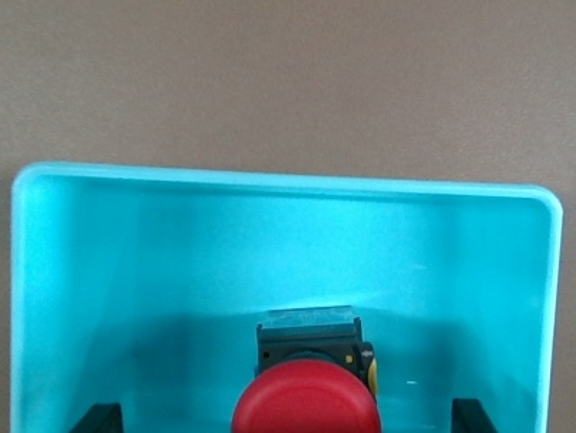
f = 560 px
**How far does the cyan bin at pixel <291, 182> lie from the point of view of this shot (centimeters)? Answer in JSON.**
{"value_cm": 14.7}

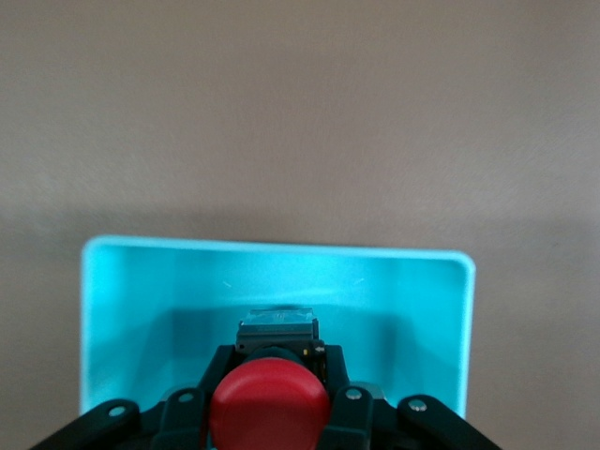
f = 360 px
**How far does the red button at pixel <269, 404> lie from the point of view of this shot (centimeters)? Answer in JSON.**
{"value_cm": 11.4}

